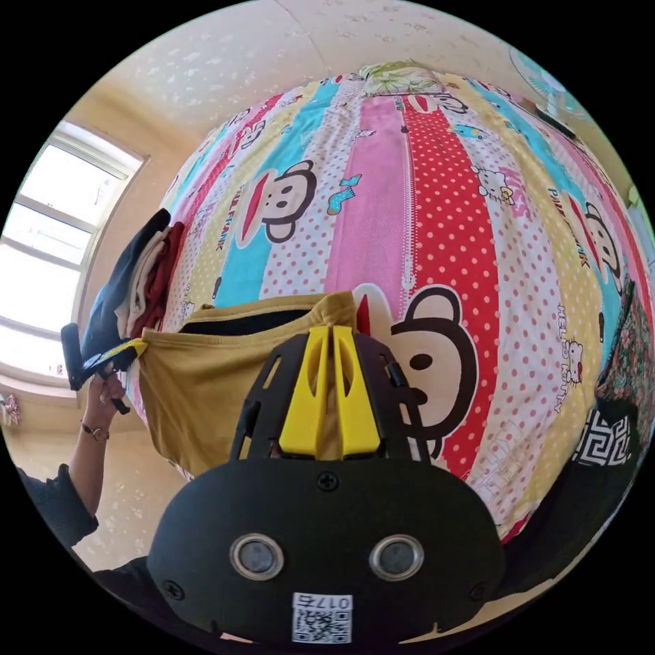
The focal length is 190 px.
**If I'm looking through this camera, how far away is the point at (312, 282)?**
321 mm

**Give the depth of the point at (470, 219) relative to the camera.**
228 mm

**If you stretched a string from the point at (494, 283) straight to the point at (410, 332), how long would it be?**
154 mm

